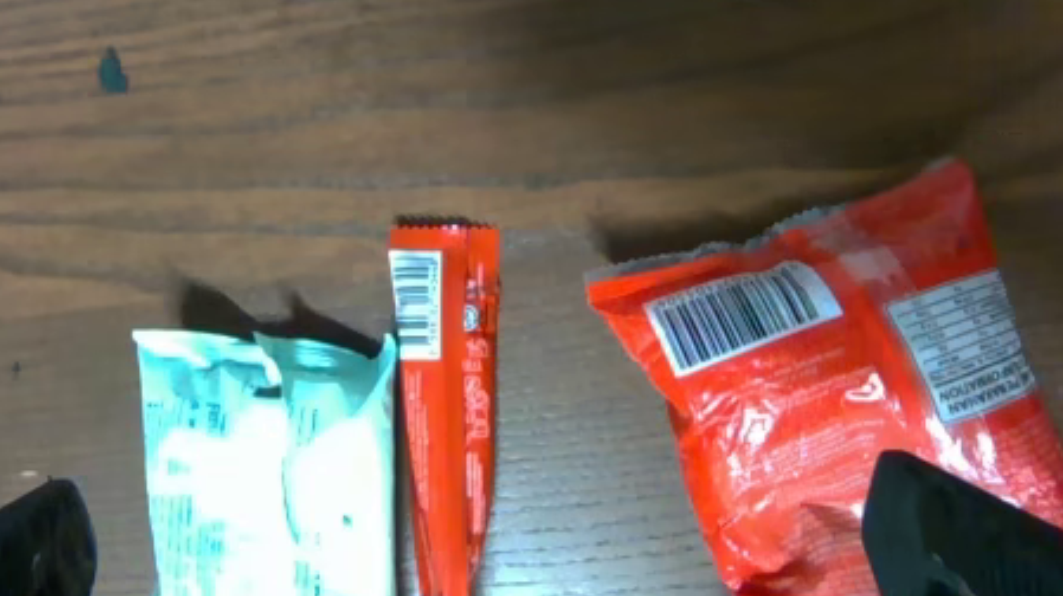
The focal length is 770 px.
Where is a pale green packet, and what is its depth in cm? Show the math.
Position in the image: (268, 407)
Edge pixels: (149, 508), (390, 506)
Size in pixels = √((390 - 149)² + (508 - 506)²) = 241 px
Actual size ≈ 6.9 cm
Depth = focal length × actual size / size in pixels = 770 × 6.9 / 241 = 22.0 cm
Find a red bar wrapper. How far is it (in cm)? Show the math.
Position in the image: (822, 339)
Edge pixels: (692, 498), (1030, 375)
Size in pixels = √((1030 - 692)² + (498 - 375)²) = 360 px
Actual size ≈ 8.7 cm
Depth = focal length × actual size / size in pixels = 770 × 8.7 / 360 = 18.6 cm
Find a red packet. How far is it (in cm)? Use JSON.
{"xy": [443, 256], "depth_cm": 23.0}
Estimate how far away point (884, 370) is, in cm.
18.5
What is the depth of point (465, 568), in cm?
21.8
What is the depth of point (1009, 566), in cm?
7.1
